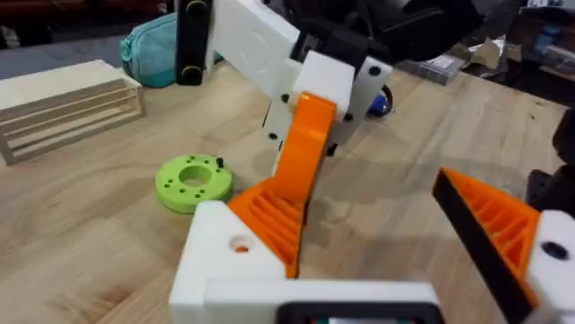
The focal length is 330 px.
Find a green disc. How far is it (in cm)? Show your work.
Position in the image: (192, 180)
Endpoints: (155, 184), (232, 184)
Size in the image = 232 - 155 = 77 px
Actual size ≈ 8.5 cm
Distance = focal length · actual size / size in the image = 330 · 8.5 / 77 = 36.4 cm
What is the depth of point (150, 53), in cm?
55.1
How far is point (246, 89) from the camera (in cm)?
62.3
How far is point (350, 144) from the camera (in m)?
0.524
